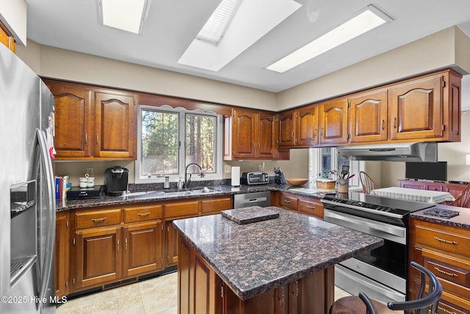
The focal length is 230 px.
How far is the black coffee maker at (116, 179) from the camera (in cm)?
265.4
